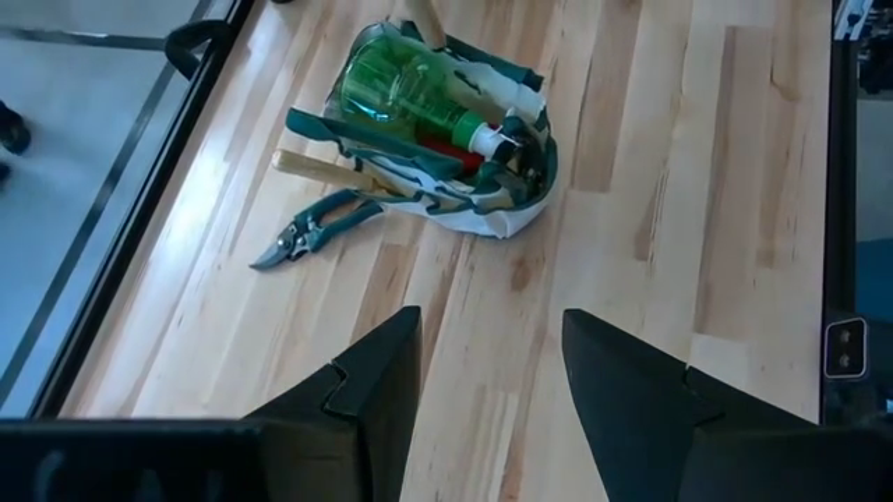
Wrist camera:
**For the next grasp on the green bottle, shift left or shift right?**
left

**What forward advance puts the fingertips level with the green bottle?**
11.5 inches

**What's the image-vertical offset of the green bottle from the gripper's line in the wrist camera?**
1.9 inches up

